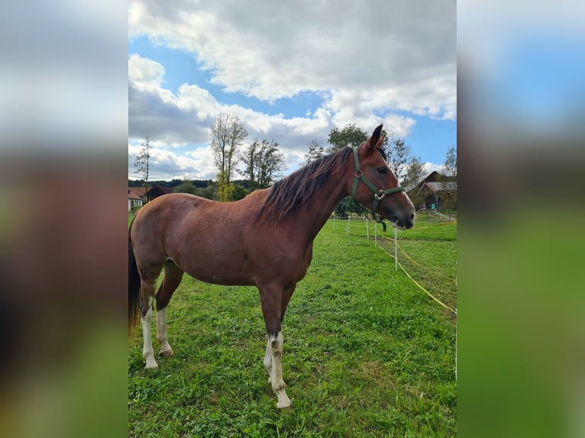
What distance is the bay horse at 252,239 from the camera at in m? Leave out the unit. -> 2.07
